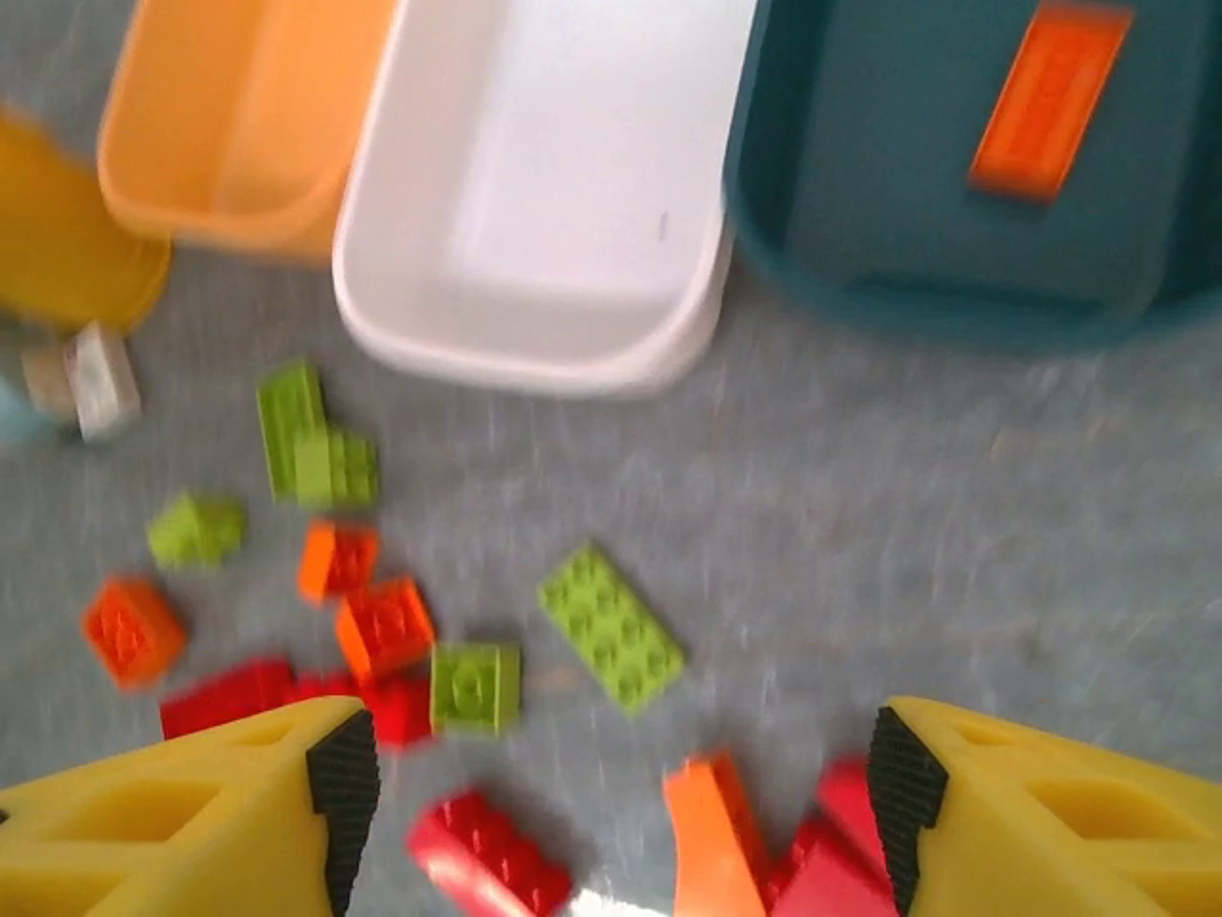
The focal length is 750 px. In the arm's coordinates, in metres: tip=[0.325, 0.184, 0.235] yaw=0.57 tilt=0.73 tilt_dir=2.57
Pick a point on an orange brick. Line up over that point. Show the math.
Orange brick: pixel (1051, 98)
Where the gripper would land: (809, 646)
Error right in the image: about 0.099 m
Error up in the image: about 0.195 m
Image right, in the arm's axes = (cos(yaw), sin(yaw)) = (cos(0.57), sin(0.57)) = (0.842, 0.540)
Image up, in the arm's axes = (-sin(yaw), cos(yaw)) = (-0.540, 0.842)
Move = error right * image right + error up * image up = 0.099 * (0.842, 0.540) + 0.195 * (-0.540, 0.842) = (-0.022, 0.218) m
New position = tip + move = (0.325, 0.184) + (-0.022, 0.218) = (0.303, 0.402) m
Length of the move = sqrt((-0.022)^2 + 0.218^2) = 0.219 m
Lined up before moving (within 0.02 m)? 0.219 >= 0.02, so no
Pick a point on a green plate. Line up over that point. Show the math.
Green plate: pixel (611, 627)
Where the gripper would land: (809, 646)
Error right in the image: about -0.076 m
Error up in the image: about 0.007 m
Image right, in the arm's axes = (cos(yaw), sin(yaw)) = (cos(0.57), sin(0.57)) = (0.842, 0.540)
Image up, in the arm's axes = (-sin(yaw), cos(yaw)) = (-0.540, 0.842)
Move = error right * image right + error up * image up = -0.076 * (0.842, 0.540) + 0.007 * (-0.540, 0.842) = (-0.068, -0.035) m
New position = tip + move = (0.325, 0.184) + (-0.068, -0.035) = (0.257, 0.149) m
Length of the move = sqrt((-0.068)^2 + (-0.035)^2) = 0.076 m
Lined up before moving (within 0.02 m)? 0.076 >= 0.02, so no
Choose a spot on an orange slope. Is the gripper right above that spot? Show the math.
Orange slope: pixel (711, 841)
Where the gripper would land: (809, 646)
Error right in the image: about -0.033 m
Error up in the image: about -0.064 m
Image right, in the arm's axes = (cos(yaw), sin(yaw)) = (cos(0.57), sin(0.57)) = (0.842, 0.540)
Image up, in the arm's axes = (-sin(yaw), cos(yaw)) = (-0.540, 0.842)
Move = error right * image right + error up * image up = -0.033 * (0.842, 0.540) + (-0.064) * (-0.540, 0.842) = (0.007, -0.072) m
New position = tip + move = (0.325, 0.184) + (0.007, -0.072) = (0.332, 0.112) m
Length of the move = sqrt(0.007^2 + (-0.072)^2) = 0.072 m
Lined up (within 0.02 m)? 0.072 >= 0.02, so no
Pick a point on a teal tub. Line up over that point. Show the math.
Teal tub: pixel (898, 230)
Where the gripper would land: (809, 646)
Error right in the image: about 0.044 m
Error up in the image: about 0.161 m
Image right, in the arm's axes = (cos(yaw), sin(yaw)) = (cos(0.57), sin(0.57)) = (0.842, 0.540)
Image up, in the arm's axes = (-sin(yaw), cos(yaw)) = (-0.540, 0.842)
Move = error right * image right + error up * image up = 0.044 * (0.842, 0.540) + 0.161 * (-0.540, 0.842) = (-0.050, 0.159) m
New position = tip + move = (0.325, 0.184) + (-0.050, 0.159) = (0.275, 0.343) m
Length of the move = sqrt((-0.050)^2 + 0.159^2) = 0.167 m
Lined up before moving (within 0.02 m)? 0.167 >= 0.02, so no
